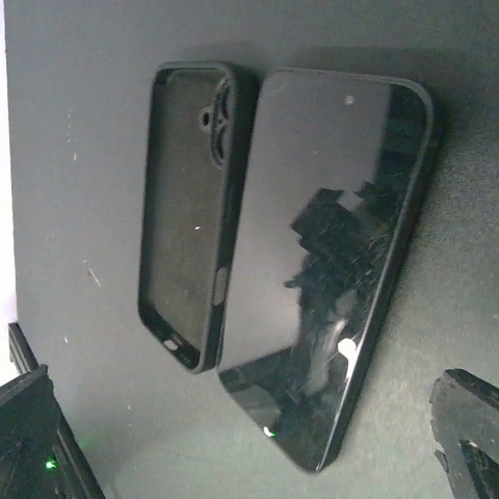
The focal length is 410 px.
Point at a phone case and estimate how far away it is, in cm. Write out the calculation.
Location: (189, 208)
Opposite edges: (171, 354), (208, 62)
Span in pixels = √((208 − 171)² + (354 − 62)²) = 294 px
True span ≈ 15.2 cm
Depth = focal length × true span ÷ span in pixels = 410 × 15.2 ÷ 294 = 21.2 cm
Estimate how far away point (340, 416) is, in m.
0.15
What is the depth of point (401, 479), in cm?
13.4
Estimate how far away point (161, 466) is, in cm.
28.3
